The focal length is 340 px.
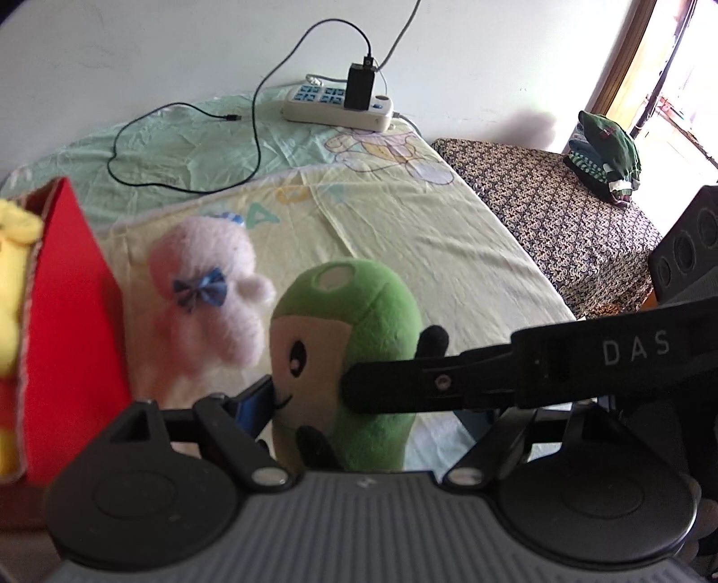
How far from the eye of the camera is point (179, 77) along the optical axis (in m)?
0.413

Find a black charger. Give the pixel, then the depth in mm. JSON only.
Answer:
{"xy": [359, 85], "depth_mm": 397}

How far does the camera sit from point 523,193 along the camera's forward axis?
684 millimetres

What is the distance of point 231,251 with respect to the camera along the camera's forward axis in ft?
0.706

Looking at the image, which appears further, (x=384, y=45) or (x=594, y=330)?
(x=384, y=45)

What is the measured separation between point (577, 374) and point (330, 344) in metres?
0.080

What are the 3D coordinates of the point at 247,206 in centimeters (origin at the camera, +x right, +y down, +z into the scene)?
(-12.8, -9.5, 31.9)

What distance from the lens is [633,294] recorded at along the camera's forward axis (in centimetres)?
85.7

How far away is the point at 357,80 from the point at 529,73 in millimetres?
649

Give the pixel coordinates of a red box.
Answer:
[72, 314]

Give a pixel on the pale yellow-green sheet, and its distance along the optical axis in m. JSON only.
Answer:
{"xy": [404, 224], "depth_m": 0.344}

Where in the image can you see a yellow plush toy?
(14, 268)

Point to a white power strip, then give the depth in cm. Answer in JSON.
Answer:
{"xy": [337, 105], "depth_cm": 43.5}

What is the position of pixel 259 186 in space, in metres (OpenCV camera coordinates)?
(-0.123, -0.122, 0.339)

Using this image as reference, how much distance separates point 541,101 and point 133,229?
1081mm

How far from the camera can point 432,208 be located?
14.57 inches

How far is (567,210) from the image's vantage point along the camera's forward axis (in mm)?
697

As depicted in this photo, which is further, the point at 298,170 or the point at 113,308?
the point at 298,170

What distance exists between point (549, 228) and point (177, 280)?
67.6 centimetres

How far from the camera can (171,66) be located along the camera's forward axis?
38.7cm

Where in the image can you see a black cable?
[255,133]

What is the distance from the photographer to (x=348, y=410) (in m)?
0.112

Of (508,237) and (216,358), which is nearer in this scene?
(216,358)
